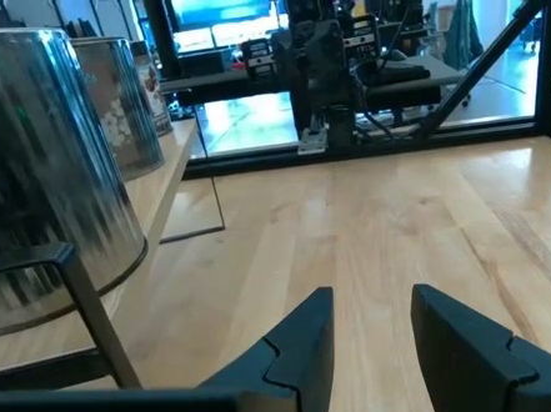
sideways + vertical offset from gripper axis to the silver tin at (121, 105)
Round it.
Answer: Move the gripper 15 centimeters left and 4 centimeters up.
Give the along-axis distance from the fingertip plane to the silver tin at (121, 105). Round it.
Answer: Roughly 18 centimeters.
